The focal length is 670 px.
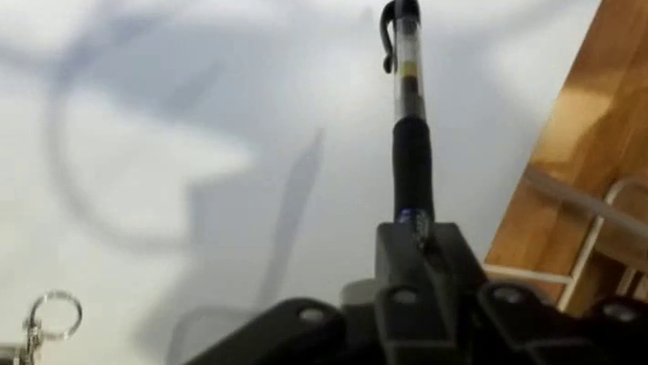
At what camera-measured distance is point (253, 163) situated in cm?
36.4

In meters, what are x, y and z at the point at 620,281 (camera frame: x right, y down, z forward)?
(0.648, 0.218, 1.494)

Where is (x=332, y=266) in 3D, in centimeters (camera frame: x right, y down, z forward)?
(0.5, 5.0, 39.6)

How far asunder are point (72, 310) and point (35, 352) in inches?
1.19

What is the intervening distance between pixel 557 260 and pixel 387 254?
138.3 centimetres

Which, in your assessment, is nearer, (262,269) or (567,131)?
(262,269)

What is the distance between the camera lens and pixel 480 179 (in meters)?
0.41

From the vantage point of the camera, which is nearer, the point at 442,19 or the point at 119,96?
the point at 119,96

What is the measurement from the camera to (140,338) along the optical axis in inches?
14.46

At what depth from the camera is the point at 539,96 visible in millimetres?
414

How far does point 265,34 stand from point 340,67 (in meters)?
0.05

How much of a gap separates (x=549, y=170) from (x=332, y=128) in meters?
1.09

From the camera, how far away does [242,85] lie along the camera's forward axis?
1.153 ft

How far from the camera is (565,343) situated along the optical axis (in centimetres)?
10.6

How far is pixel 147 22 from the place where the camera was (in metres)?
0.33

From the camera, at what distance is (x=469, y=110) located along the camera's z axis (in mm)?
400

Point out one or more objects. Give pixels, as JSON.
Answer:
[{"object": "black pen", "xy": [412, 161]}]

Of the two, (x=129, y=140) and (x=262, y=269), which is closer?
(x=129, y=140)
